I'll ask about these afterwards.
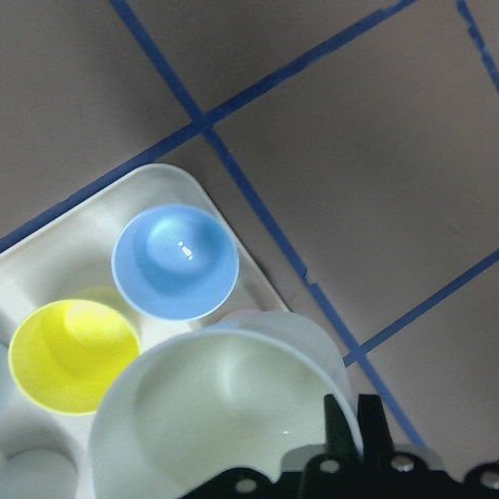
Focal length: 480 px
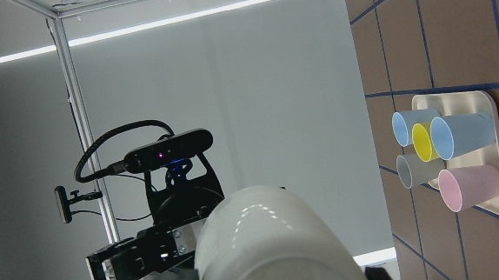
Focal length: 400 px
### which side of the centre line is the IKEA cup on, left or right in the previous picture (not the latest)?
left

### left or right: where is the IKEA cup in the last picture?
right

